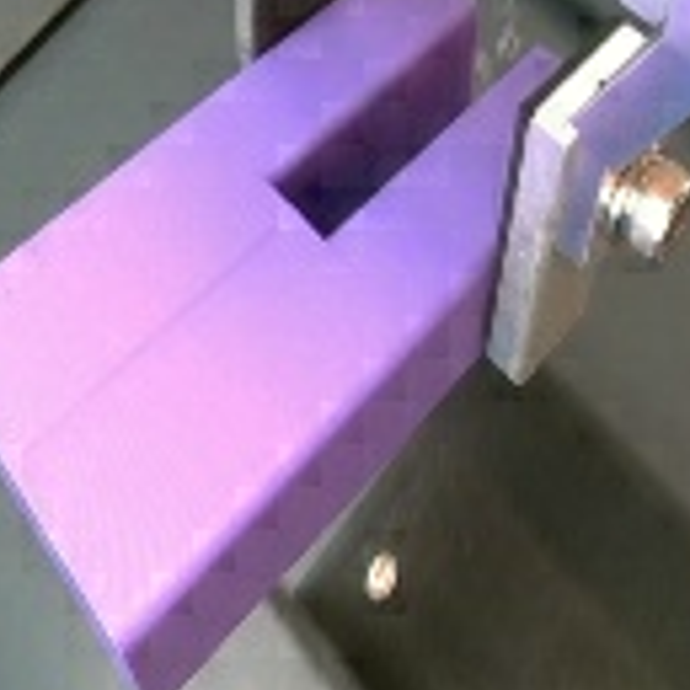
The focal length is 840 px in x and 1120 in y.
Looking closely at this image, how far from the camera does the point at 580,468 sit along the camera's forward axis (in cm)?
27.5

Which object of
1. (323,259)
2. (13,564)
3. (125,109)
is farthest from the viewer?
(125,109)

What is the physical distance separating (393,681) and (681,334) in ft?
0.48

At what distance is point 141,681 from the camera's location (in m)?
0.11

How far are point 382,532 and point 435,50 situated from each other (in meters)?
0.17

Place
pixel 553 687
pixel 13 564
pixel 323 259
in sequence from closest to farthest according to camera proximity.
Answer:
pixel 323 259 < pixel 553 687 < pixel 13 564

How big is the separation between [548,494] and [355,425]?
17.4 centimetres

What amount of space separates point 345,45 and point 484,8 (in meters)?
0.24

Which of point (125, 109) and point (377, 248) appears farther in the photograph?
point (125, 109)

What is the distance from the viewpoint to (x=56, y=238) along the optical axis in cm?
13.5

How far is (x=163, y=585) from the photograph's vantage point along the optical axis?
0.11 meters

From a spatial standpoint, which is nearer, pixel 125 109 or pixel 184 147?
pixel 184 147

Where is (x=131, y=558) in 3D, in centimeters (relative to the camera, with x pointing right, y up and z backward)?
(-2.8, -2.1, -11.0)

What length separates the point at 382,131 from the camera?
0.16 m

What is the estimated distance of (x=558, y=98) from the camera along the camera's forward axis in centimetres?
11.5

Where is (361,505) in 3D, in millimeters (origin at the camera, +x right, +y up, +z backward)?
(6, -44, -306)

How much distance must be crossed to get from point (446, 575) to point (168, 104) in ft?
0.70

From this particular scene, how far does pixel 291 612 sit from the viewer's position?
0.810 ft

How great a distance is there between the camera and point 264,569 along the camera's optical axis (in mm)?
126

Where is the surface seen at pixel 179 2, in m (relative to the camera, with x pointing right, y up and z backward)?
(-0.082, 0.127, -0.415)

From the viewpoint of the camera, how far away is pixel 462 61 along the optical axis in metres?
0.17

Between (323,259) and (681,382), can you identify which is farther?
(681,382)

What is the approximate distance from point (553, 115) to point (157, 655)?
0.08m
